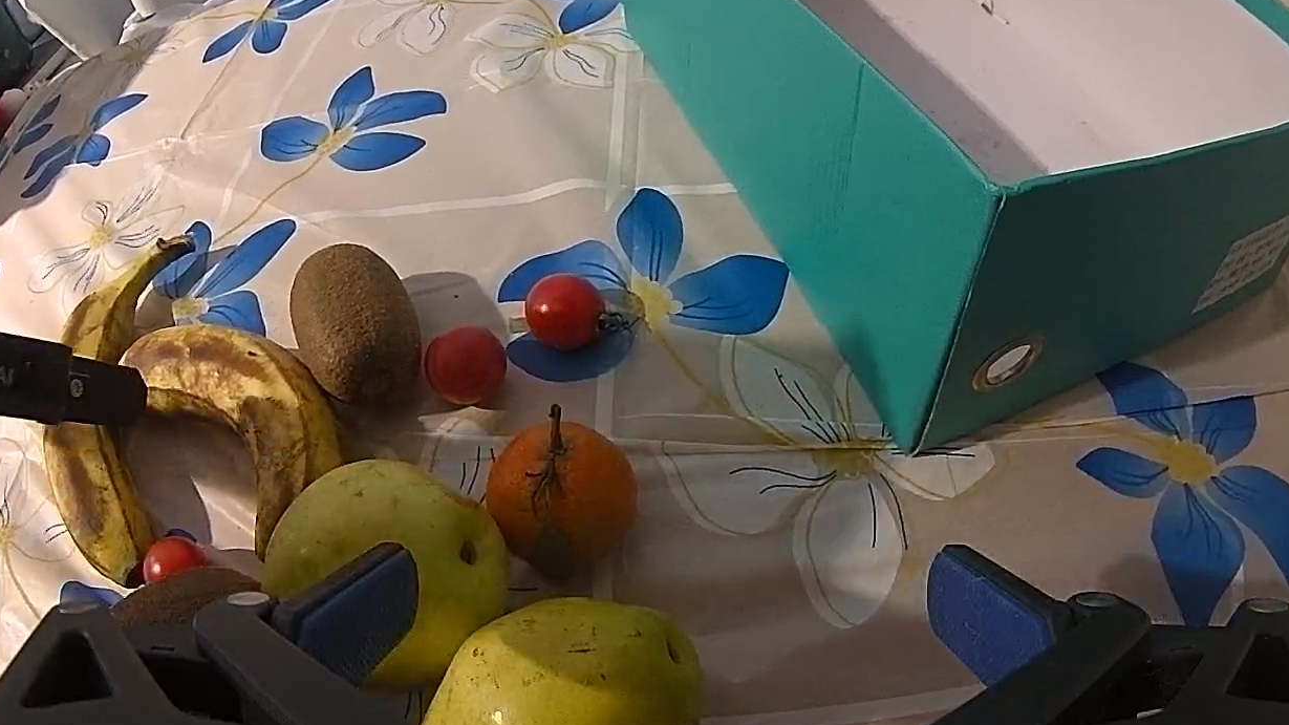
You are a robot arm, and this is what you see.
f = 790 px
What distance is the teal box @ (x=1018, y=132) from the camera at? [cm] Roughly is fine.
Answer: 33
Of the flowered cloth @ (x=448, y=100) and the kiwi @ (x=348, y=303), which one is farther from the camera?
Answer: flowered cloth
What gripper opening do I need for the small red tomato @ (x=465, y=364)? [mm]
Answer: 28
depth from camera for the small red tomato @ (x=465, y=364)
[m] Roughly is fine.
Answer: 0.25
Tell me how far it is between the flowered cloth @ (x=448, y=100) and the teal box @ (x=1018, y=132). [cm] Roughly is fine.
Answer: 28
